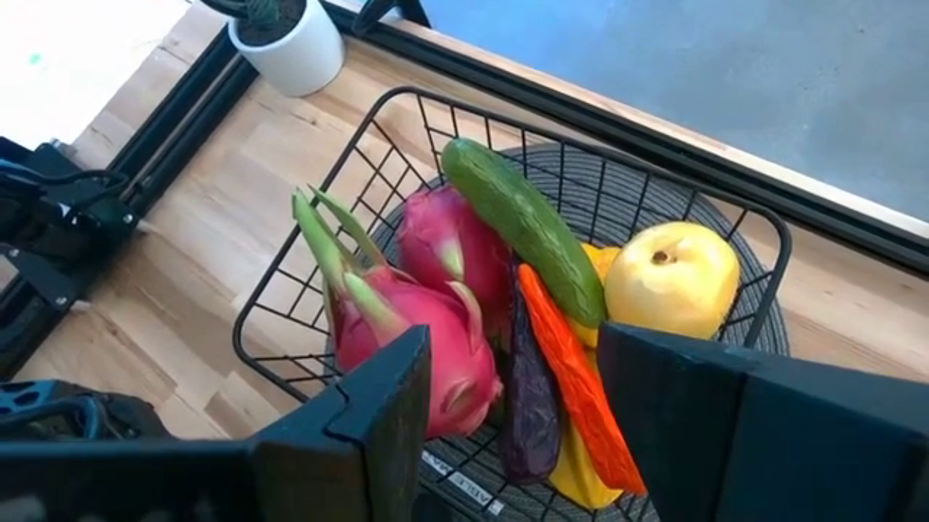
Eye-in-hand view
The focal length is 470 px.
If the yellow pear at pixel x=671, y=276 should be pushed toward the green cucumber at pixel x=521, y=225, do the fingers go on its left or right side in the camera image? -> Right
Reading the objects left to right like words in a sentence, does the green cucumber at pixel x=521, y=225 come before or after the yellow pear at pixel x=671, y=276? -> Before
